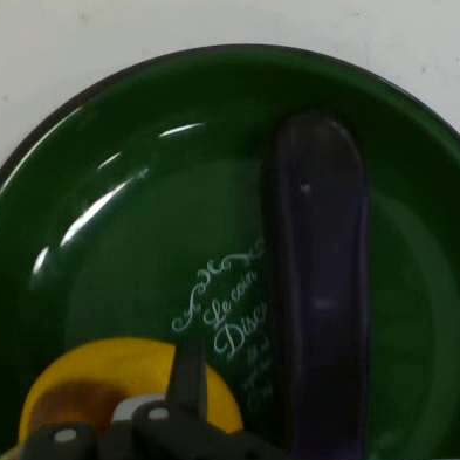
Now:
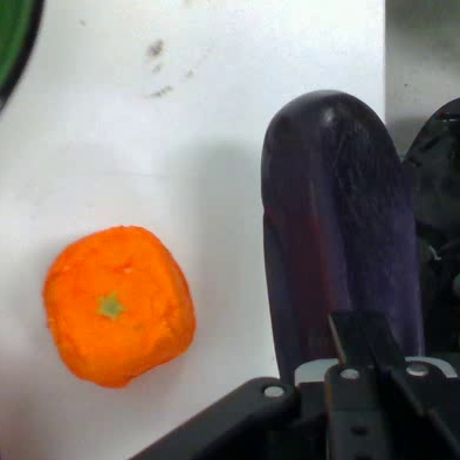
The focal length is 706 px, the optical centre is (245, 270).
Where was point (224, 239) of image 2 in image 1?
out of view
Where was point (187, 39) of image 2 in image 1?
out of view
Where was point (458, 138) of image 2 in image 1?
out of view
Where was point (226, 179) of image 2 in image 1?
out of view
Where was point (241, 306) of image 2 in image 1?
out of view
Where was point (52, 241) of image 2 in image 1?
out of view
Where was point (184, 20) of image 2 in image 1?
out of view
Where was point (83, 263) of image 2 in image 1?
out of view
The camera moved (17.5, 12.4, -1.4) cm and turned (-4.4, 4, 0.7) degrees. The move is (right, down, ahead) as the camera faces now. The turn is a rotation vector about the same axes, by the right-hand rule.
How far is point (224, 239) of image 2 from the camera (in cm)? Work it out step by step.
In image 1: out of view, so can't triangulate
Estimated depth: about 30.8 cm
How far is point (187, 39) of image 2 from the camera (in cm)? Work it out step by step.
In image 1: out of view, so can't triangulate
Estimated depth: about 32.3 cm
